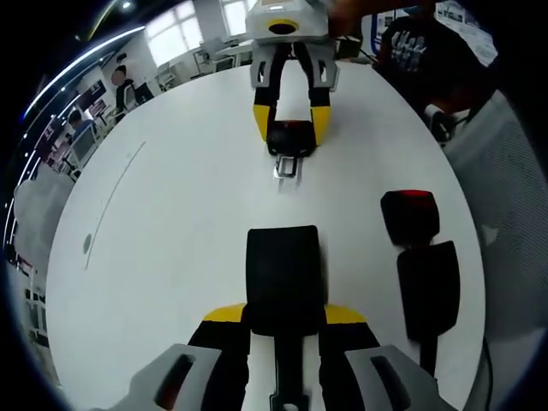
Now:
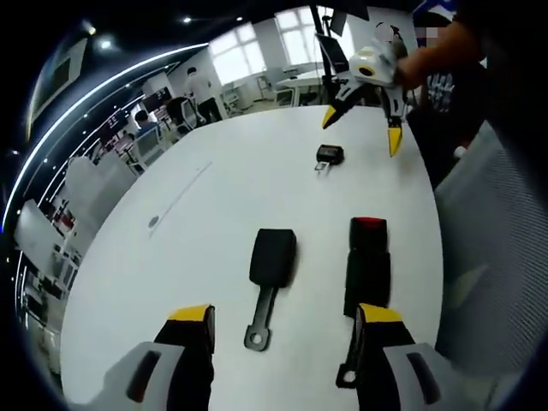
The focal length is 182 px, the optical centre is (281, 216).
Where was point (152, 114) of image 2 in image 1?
[87, 111]
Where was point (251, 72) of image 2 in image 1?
[188, 48]
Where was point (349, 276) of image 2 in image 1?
[414, 289]
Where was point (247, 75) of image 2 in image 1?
[184, 52]
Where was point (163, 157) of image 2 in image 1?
[94, 155]
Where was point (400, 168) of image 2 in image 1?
[400, 122]
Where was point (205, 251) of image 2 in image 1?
[156, 285]
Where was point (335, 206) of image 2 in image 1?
[344, 176]
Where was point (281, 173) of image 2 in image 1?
[244, 136]
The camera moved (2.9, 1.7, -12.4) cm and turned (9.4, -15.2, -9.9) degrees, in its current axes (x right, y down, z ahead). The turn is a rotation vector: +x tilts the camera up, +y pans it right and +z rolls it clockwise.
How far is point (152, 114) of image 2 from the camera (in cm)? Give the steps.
In image 1: (87, 111)
Lens distortion: too large to triangulate
Depth by eye ≈ 282.3 cm
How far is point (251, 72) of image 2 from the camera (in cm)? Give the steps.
In image 1: (188, 48)
Lens distortion: too large to triangulate
Depth by eye ≈ 345.8 cm
